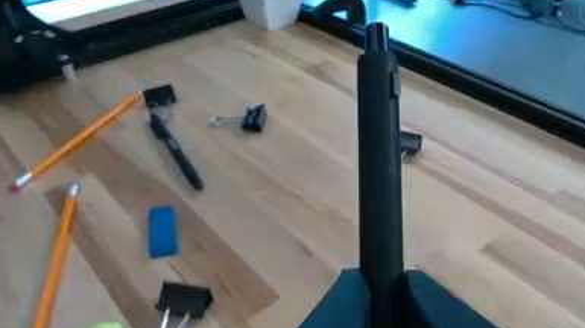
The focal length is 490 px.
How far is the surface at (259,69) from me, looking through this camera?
~62.1 centimetres

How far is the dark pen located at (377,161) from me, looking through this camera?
~11.1 centimetres

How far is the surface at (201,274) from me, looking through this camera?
~35.7 centimetres

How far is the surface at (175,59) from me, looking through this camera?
~65.6 centimetres

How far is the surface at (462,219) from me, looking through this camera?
~38.5 centimetres

